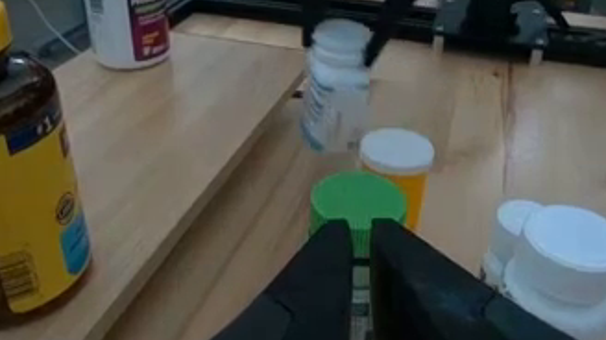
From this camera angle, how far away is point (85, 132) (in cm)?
41.7

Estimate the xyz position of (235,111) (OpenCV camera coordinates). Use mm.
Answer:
(-50, -44, 447)

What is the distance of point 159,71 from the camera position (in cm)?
50.0

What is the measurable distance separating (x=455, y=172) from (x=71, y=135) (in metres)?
0.28

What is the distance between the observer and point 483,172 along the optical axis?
1.540 ft

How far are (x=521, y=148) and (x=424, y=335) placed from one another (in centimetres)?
46.0

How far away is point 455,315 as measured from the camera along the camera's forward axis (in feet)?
0.23

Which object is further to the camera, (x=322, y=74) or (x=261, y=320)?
(x=322, y=74)

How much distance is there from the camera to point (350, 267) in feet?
0.28

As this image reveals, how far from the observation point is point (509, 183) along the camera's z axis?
0.46 meters

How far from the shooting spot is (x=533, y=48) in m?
0.65

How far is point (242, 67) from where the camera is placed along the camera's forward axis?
1.678 ft

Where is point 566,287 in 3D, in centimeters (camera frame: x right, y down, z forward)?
(10.9, 4.9, 24.7)

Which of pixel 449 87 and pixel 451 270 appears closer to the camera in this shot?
pixel 451 270

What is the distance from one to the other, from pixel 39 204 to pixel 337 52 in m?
0.21

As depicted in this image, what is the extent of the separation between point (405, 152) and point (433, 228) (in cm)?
7.4

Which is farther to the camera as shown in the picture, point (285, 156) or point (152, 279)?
point (285, 156)

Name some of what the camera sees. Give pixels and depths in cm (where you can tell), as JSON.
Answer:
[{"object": "white cap", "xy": [396, 169]}, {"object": "small white bottle", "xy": [335, 87], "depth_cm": 38.6}]
